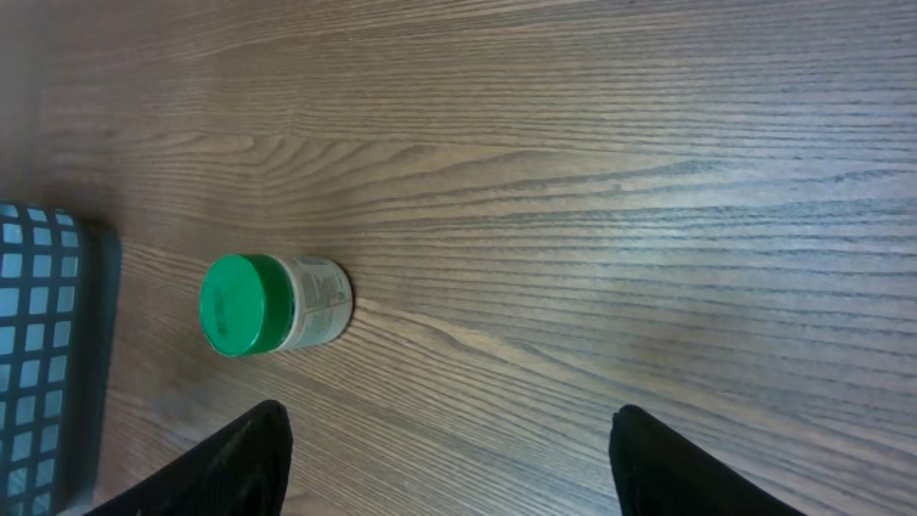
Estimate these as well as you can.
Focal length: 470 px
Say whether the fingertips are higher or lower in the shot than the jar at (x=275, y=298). In the shot, the fingertips appear lower than the jar at (x=275, y=298).
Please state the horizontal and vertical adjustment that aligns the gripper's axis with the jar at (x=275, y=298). Shift 11.2 centimetres to the left and 7.2 centimetres down.
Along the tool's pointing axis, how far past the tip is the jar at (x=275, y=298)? The jar at (x=275, y=298) is 17.7 centimetres ahead.
